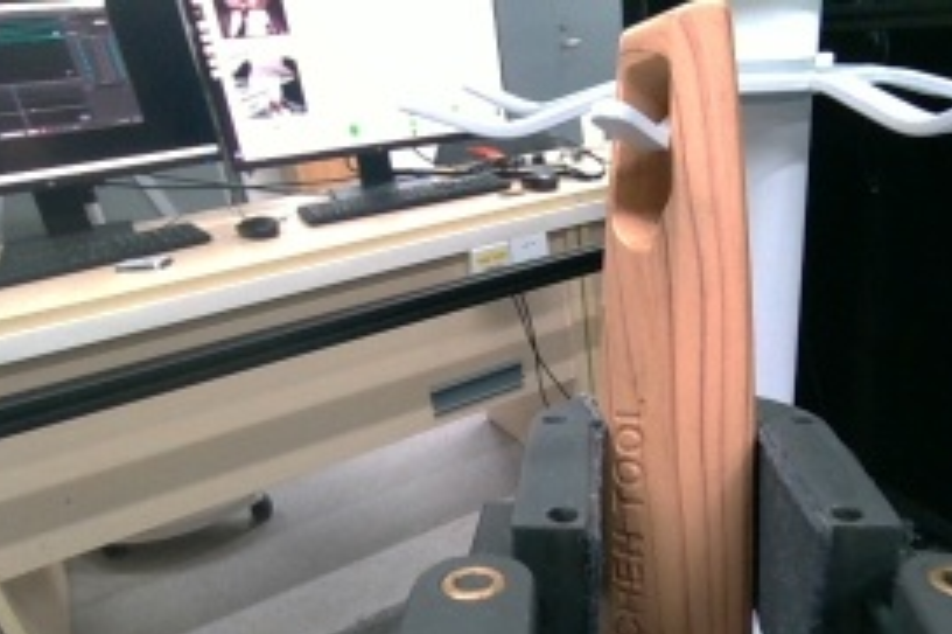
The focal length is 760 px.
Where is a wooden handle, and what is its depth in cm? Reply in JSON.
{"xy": [677, 397], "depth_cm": 9.1}
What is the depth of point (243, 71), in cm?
150.3
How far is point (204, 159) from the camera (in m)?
1.547
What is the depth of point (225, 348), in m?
0.993
